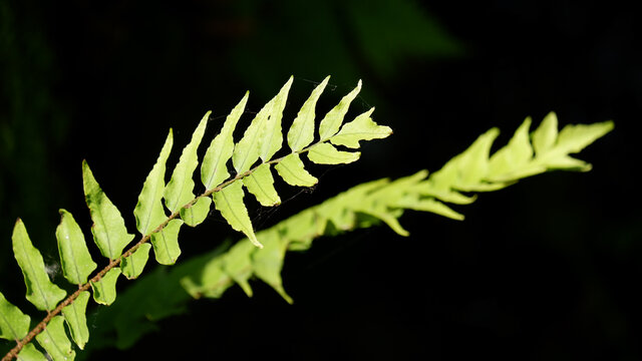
What's the distance to the fern frond at (302,239) from the camera position? I need it in meters. Answer in a sentence.
Along the camera's viewing axis, the fern frond at (302,239) is 0.311 metres out.
What's the distance to the surface at (2,104) from the camera position? I need it in meters. Answer in a sentence.
Along the camera's viewing axis, the surface at (2,104) is 0.395 metres out.
What's the distance to the yellow-green leaflet at (153,194) from the camera position? I need it in meters. Answer in a sentence.
Along the camera's viewing axis, the yellow-green leaflet at (153,194) is 0.234 metres out.
What's the distance to the surface at (112,262) from the camera position? I need it in meters. Answer in a sentence.
Along the camera's viewing axis, the surface at (112,262) is 0.231 metres out.
What's the distance to the surface at (45,215) from the camera position? I need it in meters. Answer in a sentence.
Along the camera's viewing axis, the surface at (45,215) is 0.428 metres out.
What's the distance to the surface at (392,202) from the camera position? I need it in meters. Answer in a sentence.
Along the camera's viewing axis, the surface at (392,202) is 0.311 metres out.
Q: distance between the yellow-green leaflet at (153,194) and the fern frond at (302,239)? I need it in meters. Answer in a sentence.
A string stretched from the yellow-green leaflet at (153,194) to the fern frond at (302,239) would measure 0.086 metres.
In three-dimensional space, how far apart are the surface at (45,215) and the surface at (2,104)? I need it in meters. Answer in a sentence.
Measured point to point, the surface at (45,215) and the surface at (2,104) are 0.059 metres apart.
